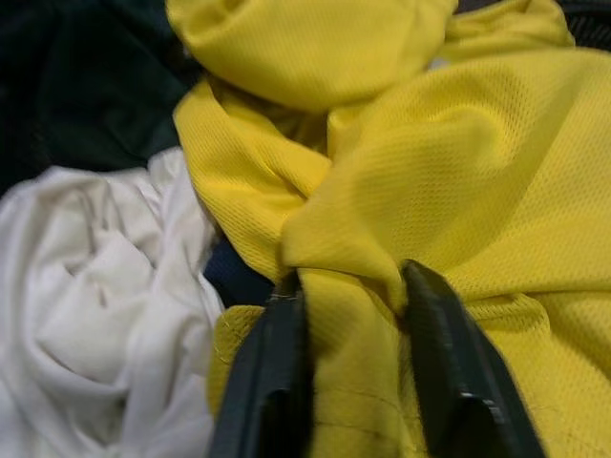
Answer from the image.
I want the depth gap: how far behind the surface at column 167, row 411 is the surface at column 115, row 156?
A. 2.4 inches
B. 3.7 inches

A

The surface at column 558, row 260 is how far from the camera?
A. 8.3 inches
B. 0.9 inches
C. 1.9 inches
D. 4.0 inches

D

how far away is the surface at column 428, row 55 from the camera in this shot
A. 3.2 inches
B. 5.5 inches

B

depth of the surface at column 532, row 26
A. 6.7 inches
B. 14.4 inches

A

